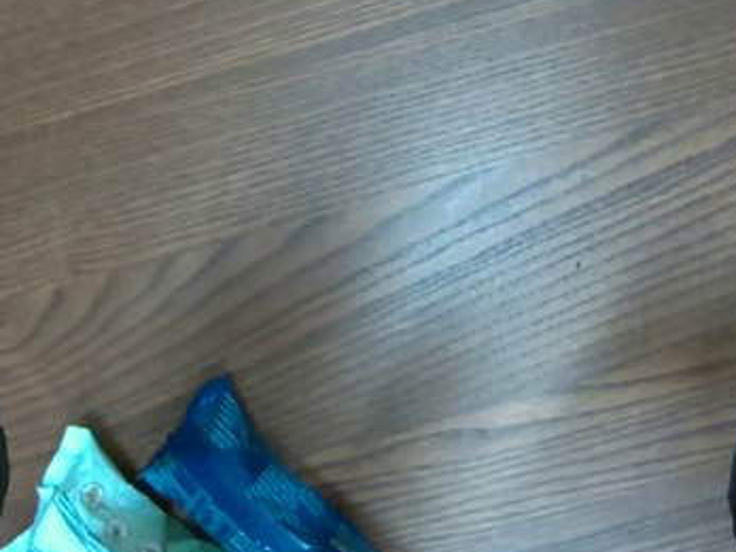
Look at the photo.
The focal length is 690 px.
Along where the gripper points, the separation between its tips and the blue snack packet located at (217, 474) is 160 mm.
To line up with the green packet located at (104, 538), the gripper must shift left.
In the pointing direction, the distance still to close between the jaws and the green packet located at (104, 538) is 143 mm.
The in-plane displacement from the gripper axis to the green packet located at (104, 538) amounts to 116 mm left and 202 mm down.
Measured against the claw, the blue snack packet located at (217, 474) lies left.
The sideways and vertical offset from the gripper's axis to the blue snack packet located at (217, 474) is 65 mm left and 180 mm down.
